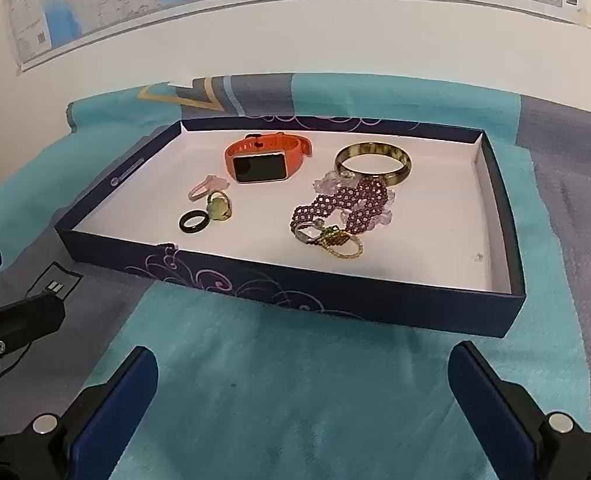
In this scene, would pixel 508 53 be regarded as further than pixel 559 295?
Yes

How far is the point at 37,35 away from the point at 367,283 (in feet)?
2.430

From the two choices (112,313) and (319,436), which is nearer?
(319,436)

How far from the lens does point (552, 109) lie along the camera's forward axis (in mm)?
289

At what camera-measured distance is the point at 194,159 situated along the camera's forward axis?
334 millimetres

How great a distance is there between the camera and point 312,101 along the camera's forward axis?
38.5 cm

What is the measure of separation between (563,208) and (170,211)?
0.306m

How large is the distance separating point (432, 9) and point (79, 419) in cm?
40.6

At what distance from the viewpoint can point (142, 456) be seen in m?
0.128

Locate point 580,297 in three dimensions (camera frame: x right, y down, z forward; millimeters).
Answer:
(167, 32, 160)

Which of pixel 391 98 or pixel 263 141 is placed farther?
pixel 391 98

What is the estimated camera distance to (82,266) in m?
0.233

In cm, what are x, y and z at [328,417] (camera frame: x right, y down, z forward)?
(1.4, 7.5, 13.8)

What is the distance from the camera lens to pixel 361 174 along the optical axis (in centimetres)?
25.8

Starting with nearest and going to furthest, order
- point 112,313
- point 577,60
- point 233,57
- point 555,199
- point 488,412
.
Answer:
point 488,412 → point 112,313 → point 555,199 → point 577,60 → point 233,57

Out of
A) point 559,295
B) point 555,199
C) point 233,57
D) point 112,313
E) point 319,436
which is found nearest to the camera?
point 319,436

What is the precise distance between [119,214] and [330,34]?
286 millimetres

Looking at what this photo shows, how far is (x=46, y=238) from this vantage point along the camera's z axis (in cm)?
26.9

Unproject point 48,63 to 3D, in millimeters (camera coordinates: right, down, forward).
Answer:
(-472, -341, 505)

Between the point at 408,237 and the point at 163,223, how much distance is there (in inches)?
6.87

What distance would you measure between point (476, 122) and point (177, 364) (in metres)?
0.350

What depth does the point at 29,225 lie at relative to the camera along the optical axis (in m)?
0.292

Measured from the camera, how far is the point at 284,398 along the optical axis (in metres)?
0.147
